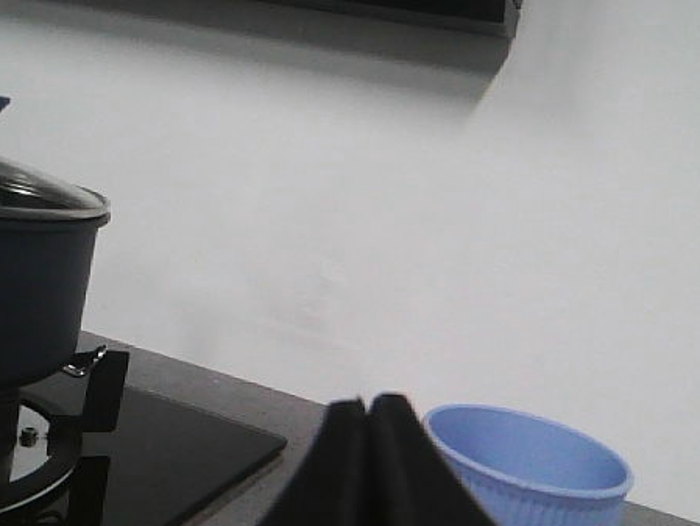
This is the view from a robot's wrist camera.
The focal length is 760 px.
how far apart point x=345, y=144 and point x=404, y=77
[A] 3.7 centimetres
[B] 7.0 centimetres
[B] 7.0 centimetres
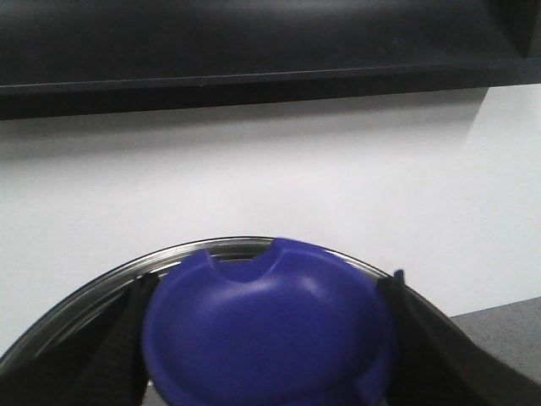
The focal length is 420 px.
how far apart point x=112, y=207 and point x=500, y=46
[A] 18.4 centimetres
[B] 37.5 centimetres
[B] 37.5 centimetres
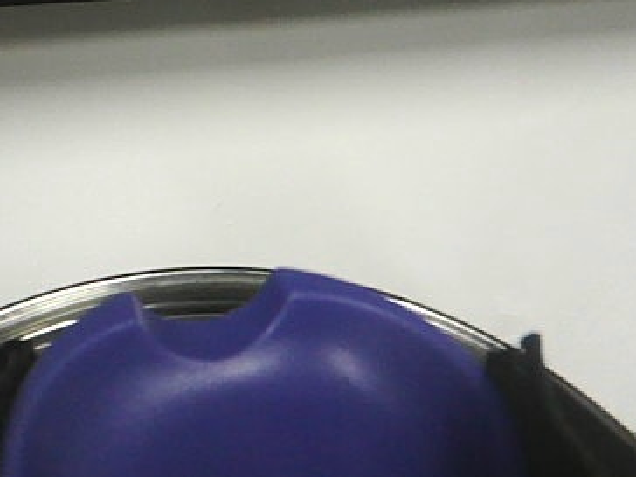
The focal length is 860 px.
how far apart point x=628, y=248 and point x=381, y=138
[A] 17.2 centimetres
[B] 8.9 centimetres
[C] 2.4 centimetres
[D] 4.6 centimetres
[A] 17.2 centimetres
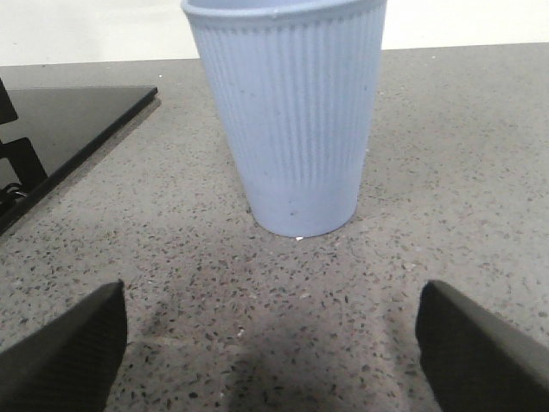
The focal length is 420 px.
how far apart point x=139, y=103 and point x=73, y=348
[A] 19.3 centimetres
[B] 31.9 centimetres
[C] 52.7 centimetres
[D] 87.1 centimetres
[B] 31.9 centimetres
